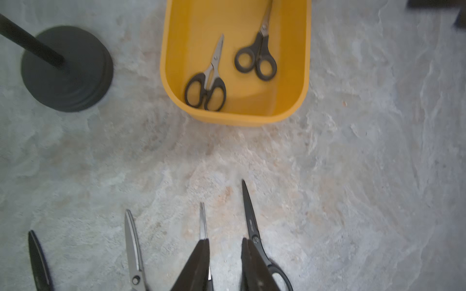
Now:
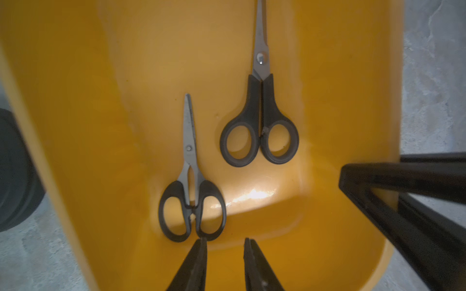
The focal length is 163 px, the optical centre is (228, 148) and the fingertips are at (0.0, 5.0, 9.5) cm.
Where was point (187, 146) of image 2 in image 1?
[215, 57]
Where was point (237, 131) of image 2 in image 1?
[245, 56]
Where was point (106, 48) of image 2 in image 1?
out of view
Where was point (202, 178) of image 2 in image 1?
[217, 75]
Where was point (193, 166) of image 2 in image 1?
[214, 68]
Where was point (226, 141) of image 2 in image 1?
[238, 57]
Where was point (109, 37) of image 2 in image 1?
out of view
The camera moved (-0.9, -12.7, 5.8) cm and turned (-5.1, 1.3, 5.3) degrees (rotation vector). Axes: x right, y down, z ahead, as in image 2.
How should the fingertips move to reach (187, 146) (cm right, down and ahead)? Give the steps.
Same point in image 1: (215, 57)
Lens distortion: small, but non-square pixels can throw off triangulation
Estimated depth ≈ 14.2 cm
Right of the camera = (x − centre x) × depth / focal length = (187 − 228) × 14.2 / 163 = -3.6 cm
Down from the camera = (y − centre y) × depth / focal length = (146 − 148) × 14.2 / 163 = -0.2 cm
Offset = (right, down, depth) − fingertips = (-3.6, -0.2, 14.2) − (0.0, 5.0, 9.5) = (-3.6, -5.2, 4.7) cm
Is that point where the fingertips would close? no
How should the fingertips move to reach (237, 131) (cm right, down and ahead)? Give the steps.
Same point in image 1: (245, 56)
Lens distortion: small, but non-square pixels can throw off triangulation
Estimated depth ≈ 14.2 cm
Right of the camera = (x − centre x) × depth / focal length = (237 − 228) × 14.2 / 163 = 0.8 cm
Down from the camera = (y − centre y) × depth / focal length = (131 − 148) × 14.2 / 163 = -1.5 cm
Offset = (right, down, depth) − fingertips = (0.8, -1.5, 14.2) − (0.0, 5.0, 9.5) = (0.8, -6.5, 4.7) cm
Is that point where the fingertips would close? no
